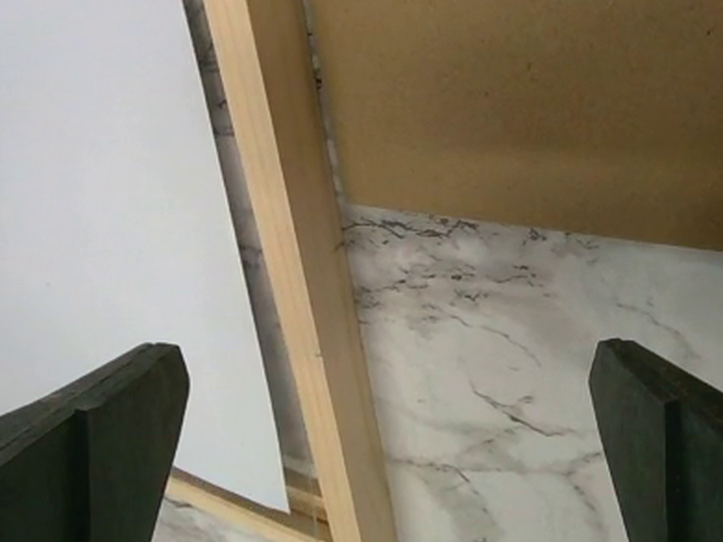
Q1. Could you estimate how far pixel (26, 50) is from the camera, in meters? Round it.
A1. Approximately 0.27 meters.

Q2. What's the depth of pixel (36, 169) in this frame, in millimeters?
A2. Approximately 303 millimeters.

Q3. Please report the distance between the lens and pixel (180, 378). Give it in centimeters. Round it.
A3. Approximately 15 centimeters.

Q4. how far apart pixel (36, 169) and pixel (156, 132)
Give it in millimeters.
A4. Approximately 84 millimeters.

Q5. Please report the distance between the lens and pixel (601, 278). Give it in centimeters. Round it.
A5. Approximately 18 centimeters.

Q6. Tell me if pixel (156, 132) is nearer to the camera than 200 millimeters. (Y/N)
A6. N.

